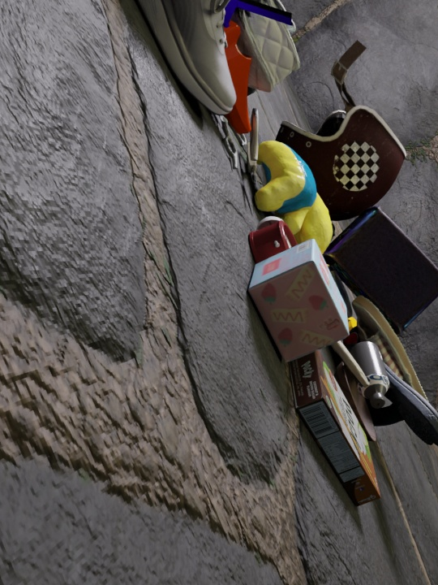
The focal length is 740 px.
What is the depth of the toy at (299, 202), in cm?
113.0
